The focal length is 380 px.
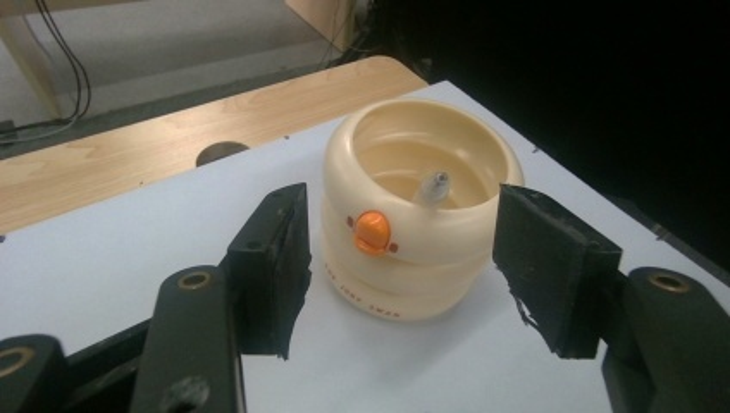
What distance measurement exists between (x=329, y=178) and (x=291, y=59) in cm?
174.9

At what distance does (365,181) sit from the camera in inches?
6.48

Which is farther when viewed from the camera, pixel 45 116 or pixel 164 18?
pixel 164 18

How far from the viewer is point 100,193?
28.9 centimetres

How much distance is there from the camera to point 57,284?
0.22m

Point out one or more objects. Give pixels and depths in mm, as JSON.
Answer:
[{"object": "cream ribbed pot", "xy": [414, 207], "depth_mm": 158}]

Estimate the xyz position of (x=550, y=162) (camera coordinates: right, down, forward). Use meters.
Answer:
(0.171, -0.041, 0.345)

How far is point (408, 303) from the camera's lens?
8.08 inches

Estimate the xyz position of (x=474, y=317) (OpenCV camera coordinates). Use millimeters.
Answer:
(69, 70, 236)

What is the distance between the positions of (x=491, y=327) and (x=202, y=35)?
199.9cm

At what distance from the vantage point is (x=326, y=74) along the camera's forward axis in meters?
0.43

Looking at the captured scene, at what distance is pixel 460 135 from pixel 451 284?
8.4 centimetres

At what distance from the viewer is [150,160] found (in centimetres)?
31.7

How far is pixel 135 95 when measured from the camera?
1441mm

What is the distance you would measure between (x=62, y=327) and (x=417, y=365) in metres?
0.20

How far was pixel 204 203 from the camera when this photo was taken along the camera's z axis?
0.27 metres

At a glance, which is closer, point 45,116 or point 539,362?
point 539,362

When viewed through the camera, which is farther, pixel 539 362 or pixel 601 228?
pixel 601 228
